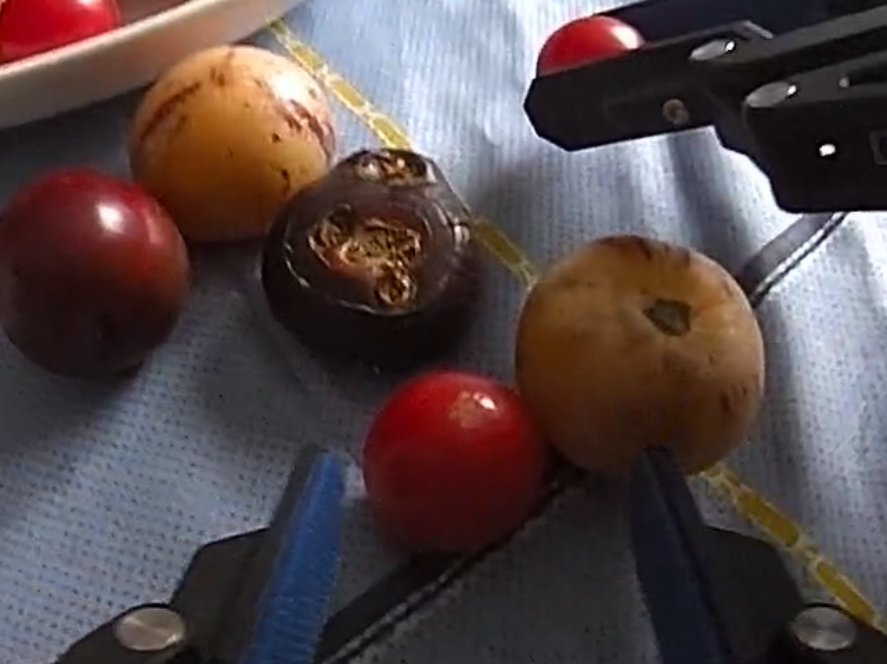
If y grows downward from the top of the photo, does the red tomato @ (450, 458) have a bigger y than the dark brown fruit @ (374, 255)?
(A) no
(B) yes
B
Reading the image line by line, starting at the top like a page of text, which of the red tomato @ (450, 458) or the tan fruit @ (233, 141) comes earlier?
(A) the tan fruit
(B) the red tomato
A
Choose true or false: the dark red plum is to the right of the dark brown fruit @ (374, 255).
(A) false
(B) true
A
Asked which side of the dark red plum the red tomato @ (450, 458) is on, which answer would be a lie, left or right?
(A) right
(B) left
B
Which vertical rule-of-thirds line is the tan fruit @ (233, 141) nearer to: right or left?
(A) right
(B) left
B
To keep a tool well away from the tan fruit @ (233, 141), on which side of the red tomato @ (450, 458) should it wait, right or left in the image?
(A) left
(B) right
B
